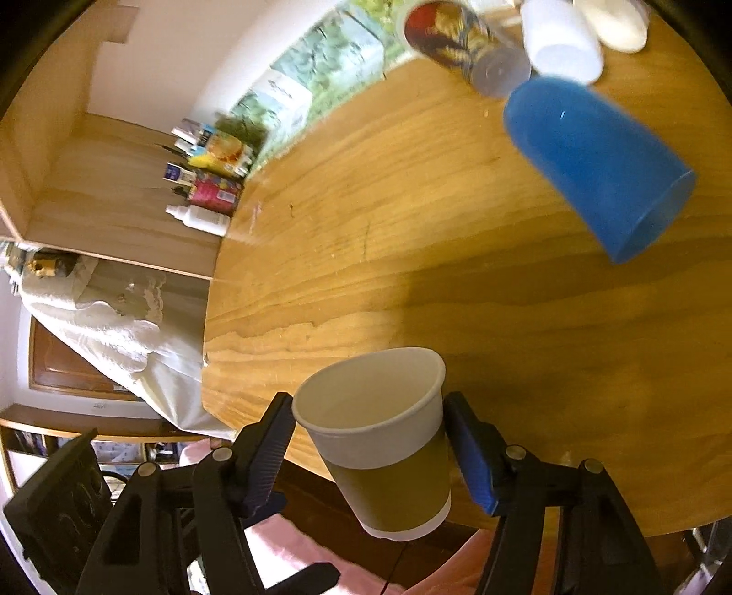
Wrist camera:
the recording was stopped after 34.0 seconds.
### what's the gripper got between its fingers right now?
a white and tan paper cup

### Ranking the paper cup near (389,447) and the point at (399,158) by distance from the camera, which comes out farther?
the point at (399,158)

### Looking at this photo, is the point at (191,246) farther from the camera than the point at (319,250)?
yes

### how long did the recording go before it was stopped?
34.0 seconds

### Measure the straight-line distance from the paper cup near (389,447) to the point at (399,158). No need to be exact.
~23 centimetres

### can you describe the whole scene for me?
a black gripper is at the edge of a shiny wooden table with a paper cup between its fingers. a blue tumbler and some other cups are at the far side of the table, with a green patterned strip along the back. off to the left there are bottles by a wooden shelf and some white cloth or plastic hanging down.

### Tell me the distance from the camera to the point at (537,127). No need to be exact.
~10 centimetres

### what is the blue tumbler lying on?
the wooden table

